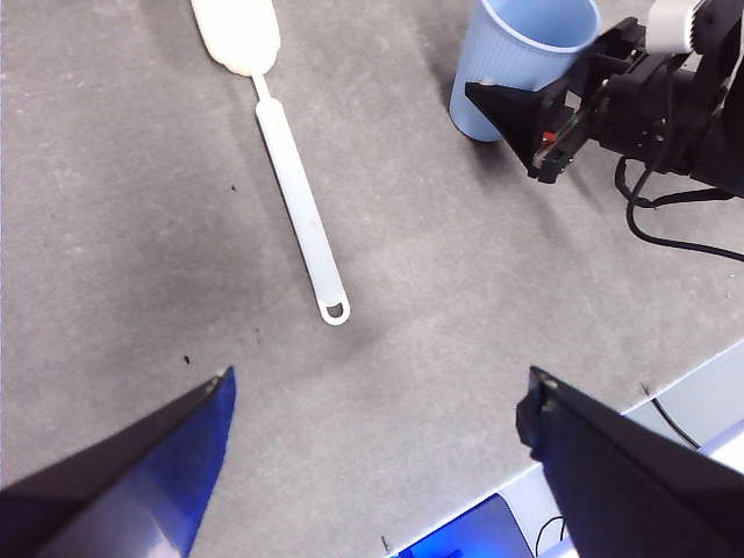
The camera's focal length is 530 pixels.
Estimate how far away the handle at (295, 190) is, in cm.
38.3
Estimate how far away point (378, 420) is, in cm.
33.4
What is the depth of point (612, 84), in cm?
31.3
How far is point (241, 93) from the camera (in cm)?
39.7
